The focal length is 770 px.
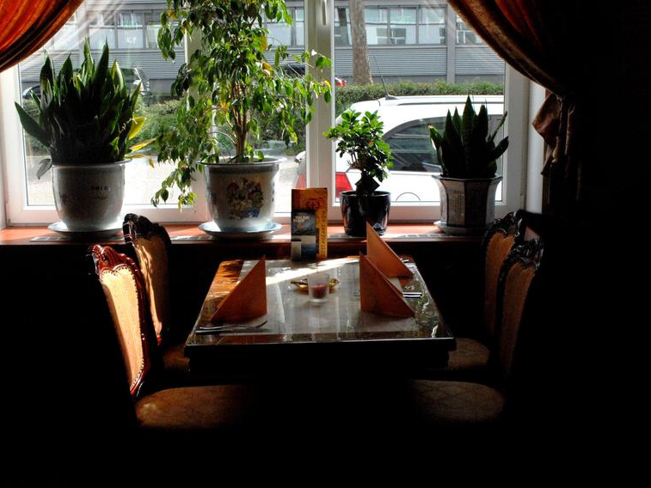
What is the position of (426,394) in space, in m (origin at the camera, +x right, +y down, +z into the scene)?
(0.27, 0.41, 2.09)

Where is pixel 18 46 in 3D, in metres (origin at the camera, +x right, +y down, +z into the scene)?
(-1.07, -0.69, 2.65)

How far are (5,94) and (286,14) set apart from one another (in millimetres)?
1174

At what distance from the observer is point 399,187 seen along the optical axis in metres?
3.14

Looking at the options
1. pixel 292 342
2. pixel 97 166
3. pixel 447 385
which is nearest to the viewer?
pixel 292 342

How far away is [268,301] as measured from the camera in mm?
2055

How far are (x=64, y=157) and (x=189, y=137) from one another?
1.49 ft

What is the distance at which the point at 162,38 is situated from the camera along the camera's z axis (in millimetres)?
2662

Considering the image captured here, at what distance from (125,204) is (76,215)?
0.34m

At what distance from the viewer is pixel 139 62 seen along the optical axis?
3.00 m

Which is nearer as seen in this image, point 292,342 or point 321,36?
point 292,342

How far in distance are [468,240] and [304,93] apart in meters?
0.79

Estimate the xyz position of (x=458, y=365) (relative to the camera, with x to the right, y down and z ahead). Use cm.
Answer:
(41, 38, 241)

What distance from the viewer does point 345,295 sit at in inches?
82.8

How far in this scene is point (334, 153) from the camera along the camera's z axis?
307 centimetres

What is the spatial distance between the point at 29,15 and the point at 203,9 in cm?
61

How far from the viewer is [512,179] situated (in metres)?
3.08

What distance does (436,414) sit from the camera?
77.3 inches

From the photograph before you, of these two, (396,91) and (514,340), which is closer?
(514,340)

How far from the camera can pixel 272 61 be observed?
2993 mm

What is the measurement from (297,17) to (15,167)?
1260mm

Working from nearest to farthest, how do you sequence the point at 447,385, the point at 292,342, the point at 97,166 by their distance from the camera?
the point at 292,342 < the point at 447,385 < the point at 97,166

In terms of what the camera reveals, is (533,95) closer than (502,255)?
No
